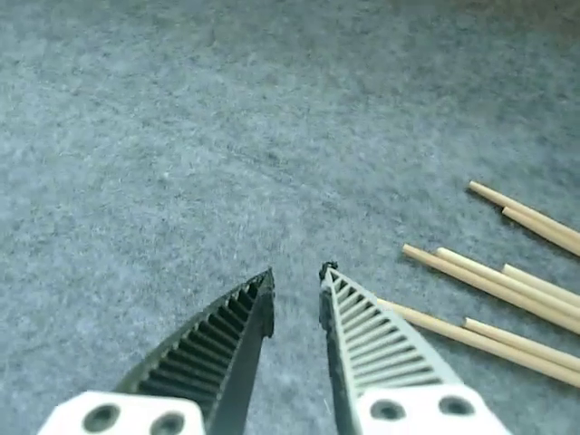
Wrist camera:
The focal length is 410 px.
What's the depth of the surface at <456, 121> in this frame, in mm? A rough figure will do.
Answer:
246 mm
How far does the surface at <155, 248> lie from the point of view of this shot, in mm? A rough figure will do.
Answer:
201 mm
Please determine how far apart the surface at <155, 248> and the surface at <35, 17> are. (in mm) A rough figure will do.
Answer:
235 mm
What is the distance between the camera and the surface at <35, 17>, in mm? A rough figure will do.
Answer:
309 mm
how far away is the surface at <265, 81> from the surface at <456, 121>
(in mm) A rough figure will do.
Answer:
122 mm
